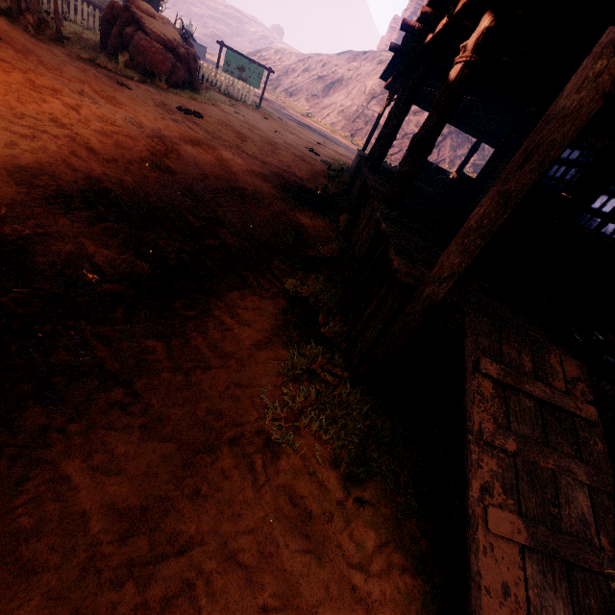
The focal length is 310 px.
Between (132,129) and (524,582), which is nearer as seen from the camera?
(524,582)

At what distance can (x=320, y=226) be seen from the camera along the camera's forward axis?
5.68 metres

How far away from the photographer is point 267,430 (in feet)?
6.34

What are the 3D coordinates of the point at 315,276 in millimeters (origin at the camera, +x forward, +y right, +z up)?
(3924, 104, 399)

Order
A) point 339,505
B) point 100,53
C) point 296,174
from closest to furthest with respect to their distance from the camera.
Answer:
point 339,505 < point 296,174 < point 100,53

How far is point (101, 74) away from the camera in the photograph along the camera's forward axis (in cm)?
835

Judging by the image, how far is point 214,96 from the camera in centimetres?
1442

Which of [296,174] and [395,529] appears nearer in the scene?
[395,529]

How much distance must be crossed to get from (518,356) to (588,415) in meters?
0.58

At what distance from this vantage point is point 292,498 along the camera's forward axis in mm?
1686

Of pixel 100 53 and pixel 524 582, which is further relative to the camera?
pixel 100 53

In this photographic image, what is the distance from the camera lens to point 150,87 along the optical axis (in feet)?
32.3

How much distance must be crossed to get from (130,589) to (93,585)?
0.13 meters

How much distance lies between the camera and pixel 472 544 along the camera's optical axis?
147 cm

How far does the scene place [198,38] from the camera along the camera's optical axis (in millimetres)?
72875

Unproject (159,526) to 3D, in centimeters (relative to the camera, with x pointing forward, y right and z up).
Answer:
(136, -65, -97)

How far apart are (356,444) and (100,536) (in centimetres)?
146

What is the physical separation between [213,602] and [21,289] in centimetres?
213

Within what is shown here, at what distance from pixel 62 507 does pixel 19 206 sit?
2633 millimetres

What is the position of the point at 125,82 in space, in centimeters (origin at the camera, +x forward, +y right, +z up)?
(888, -526, 650)

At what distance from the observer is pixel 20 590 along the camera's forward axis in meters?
1.06

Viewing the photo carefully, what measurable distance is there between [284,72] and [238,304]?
7056 centimetres

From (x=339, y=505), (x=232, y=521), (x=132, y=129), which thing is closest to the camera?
(x=232, y=521)
